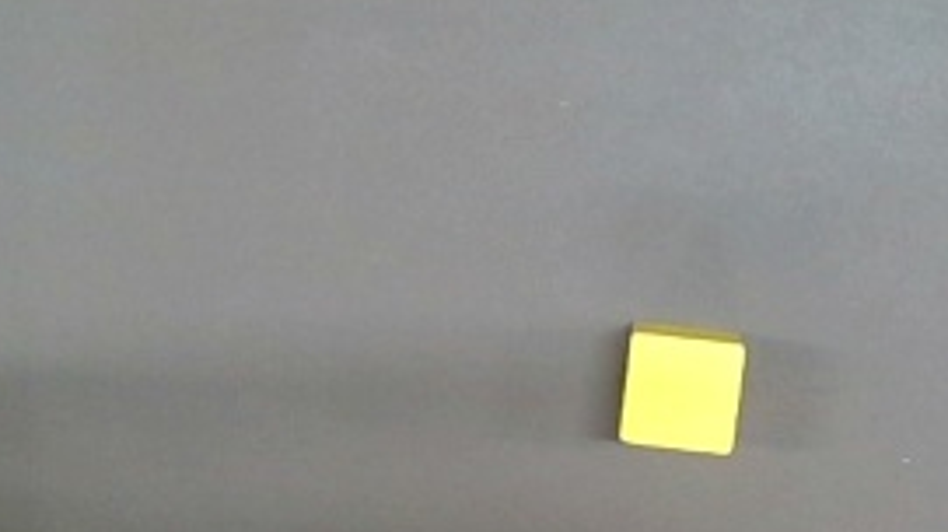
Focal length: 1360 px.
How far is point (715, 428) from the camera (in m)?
0.590
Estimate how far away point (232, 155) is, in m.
0.625
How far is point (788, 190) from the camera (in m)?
0.624
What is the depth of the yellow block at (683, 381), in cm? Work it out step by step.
True size: about 5.2 cm
Endpoints: (676, 450), (689, 332)
Apparent size = sqrt((689 - 676)^2 + (450 - 332)^2) = 119 px
Depth = focal length * true size / apparent size = 1360 * 5.2 / 119 = 59.4 cm
